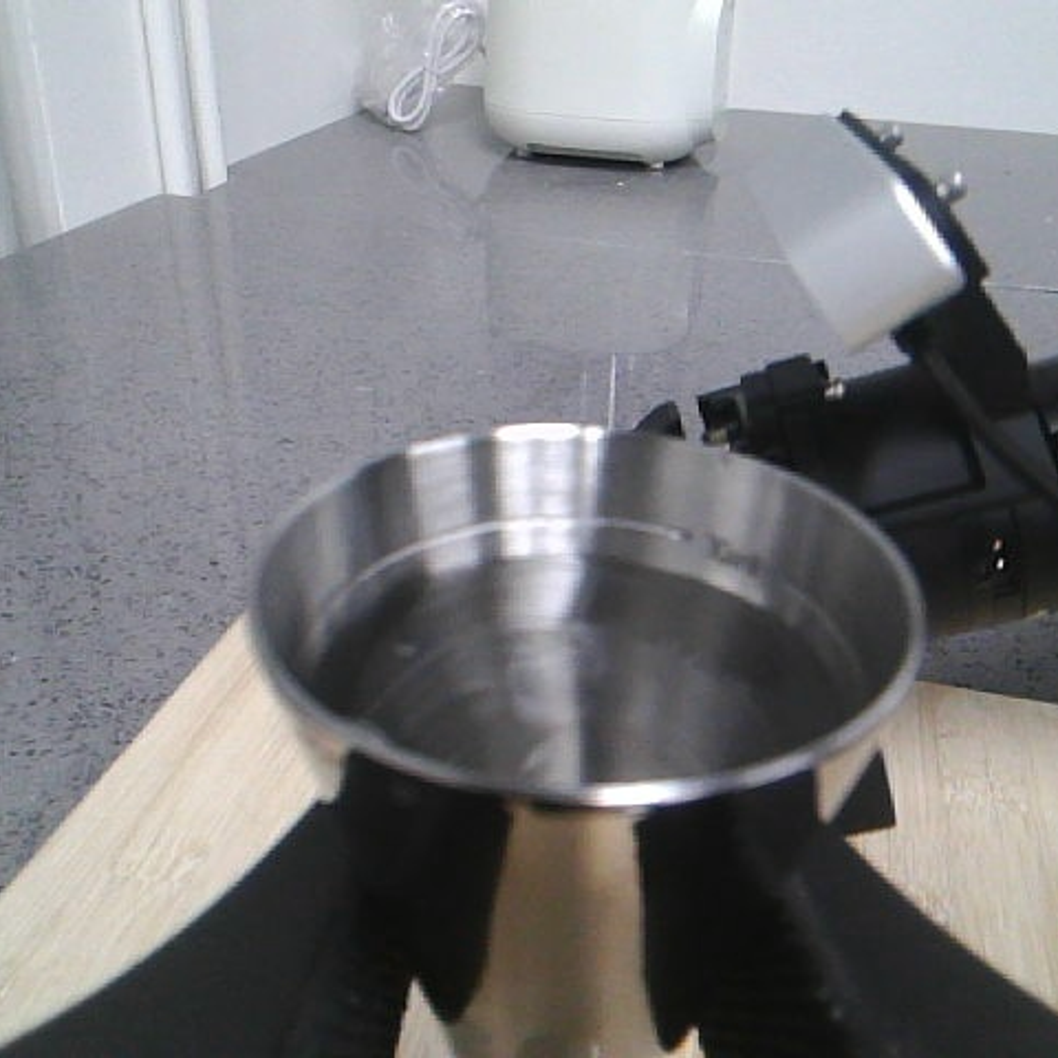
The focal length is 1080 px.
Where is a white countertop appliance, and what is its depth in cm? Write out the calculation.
Position in the image: (605, 76)
Endpoints: (483, 84), (724, 84)
Span in pixels = 724 - 483 = 241 px
Physical span ≈ 20.6 cm
Depth = focal length · physical span / span in pixels = 1080 · 20.6 / 241 = 92.3 cm
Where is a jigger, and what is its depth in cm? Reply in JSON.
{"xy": [583, 664], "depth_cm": 9.9}
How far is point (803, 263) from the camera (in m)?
0.201
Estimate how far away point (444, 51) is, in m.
1.090
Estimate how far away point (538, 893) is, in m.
0.066
